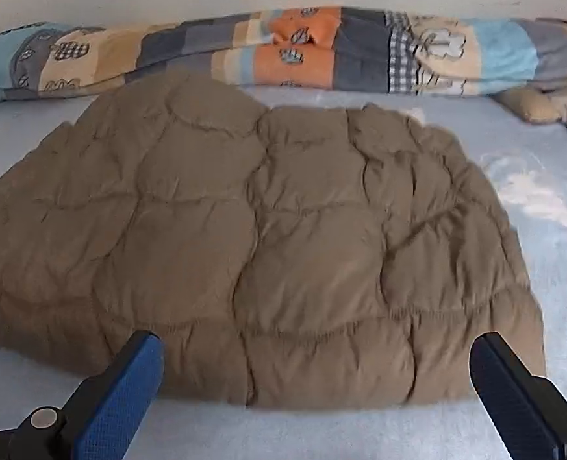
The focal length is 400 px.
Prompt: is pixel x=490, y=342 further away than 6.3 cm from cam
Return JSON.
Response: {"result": true}

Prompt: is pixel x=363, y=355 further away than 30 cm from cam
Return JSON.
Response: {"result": false}

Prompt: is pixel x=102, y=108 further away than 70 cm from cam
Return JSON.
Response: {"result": false}

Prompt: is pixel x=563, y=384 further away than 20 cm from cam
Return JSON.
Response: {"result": true}

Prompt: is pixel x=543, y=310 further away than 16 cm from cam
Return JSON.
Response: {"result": true}

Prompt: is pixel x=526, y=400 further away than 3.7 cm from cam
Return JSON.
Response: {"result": true}

